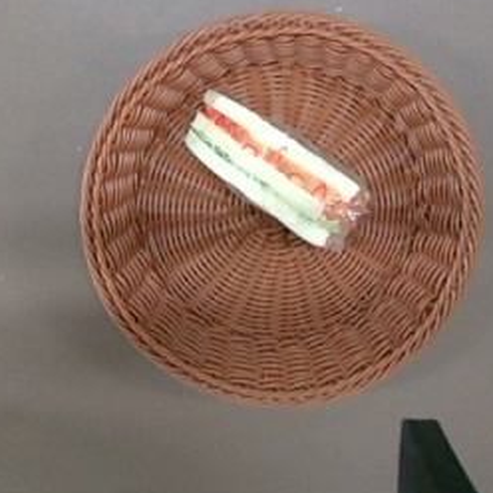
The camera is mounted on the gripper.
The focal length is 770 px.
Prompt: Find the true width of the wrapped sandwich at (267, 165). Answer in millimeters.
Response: 53 millimetres.

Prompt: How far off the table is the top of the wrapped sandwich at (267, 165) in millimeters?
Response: 132 millimetres.

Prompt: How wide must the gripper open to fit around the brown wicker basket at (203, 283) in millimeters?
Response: 288 millimetres.

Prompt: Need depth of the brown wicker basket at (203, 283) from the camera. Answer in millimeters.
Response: 613 millimetres.

